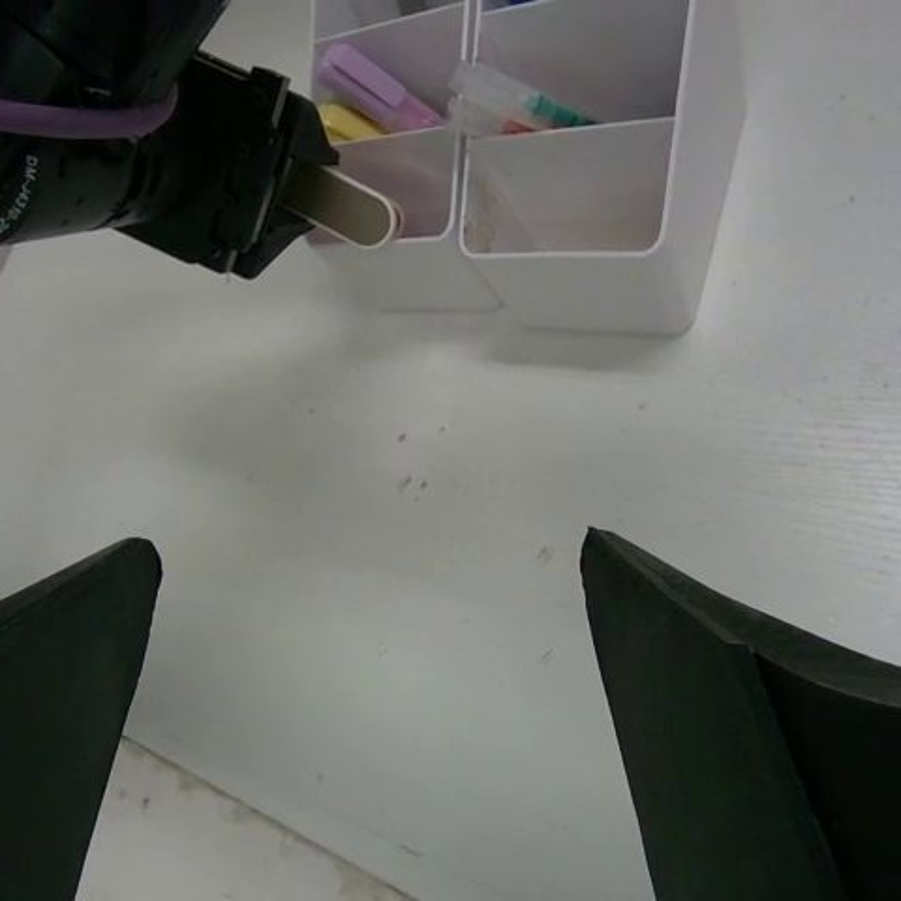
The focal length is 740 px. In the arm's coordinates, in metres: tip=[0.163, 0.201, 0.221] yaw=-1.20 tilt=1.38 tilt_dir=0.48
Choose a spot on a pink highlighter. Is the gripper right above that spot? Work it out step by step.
Pink highlighter: at (346, 74)
Where the gripper would land: (633, 694)
Gap right in the image: about -0.063 m
Gap up in the image: about 0.288 m
Image right, in the arm's axes = (cos(yaw), sin(yaw)) = (cos(-1.20), sin(-1.20)) = (0.362, -0.932)
Image up, in the arm's axes = (-sin(yaw), cos(yaw)) = (0.932, 0.362)
Move = gap right * image right + gap up * image up = -0.063 * (0.362, -0.932) + 0.288 * (0.932, 0.362) = (0.246, 0.163) m
Target = tip + move = (0.163, 0.201) + (0.246, 0.163) = (0.409, 0.364) m
Distance to move = sqrt(0.246^2 + 0.163^2) = 0.295 m
Lined up (within 0.02 m)? 0.295 >= 0.02, so no
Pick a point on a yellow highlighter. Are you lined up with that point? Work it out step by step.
Yellow highlighter: at (342, 122)
Where the gripper would land: (633, 694)
Gap right in the image: about -0.077 m
Gap up in the image: about 0.279 m
Image right, in the arm's axes = (cos(yaw), sin(yaw)) = (cos(-1.20), sin(-1.20)) = (0.362, -0.932)
Image up, in the arm's axes = (-sin(yaw), cos(yaw)) = (0.932, 0.362)
Move = gap right * image right + gap up * image up = -0.077 * (0.362, -0.932) + 0.279 * (0.932, 0.362) = (0.232, 0.173) m
Target = tip + move = (0.163, 0.201) + (0.232, 0.173) = (0.395, 0.374) m
Distance to move = sqrt(0.232^2 + 0.173^2) = 0.289 m
Lined up (within 0.02 m)? 0.289 >= 0.02, so no
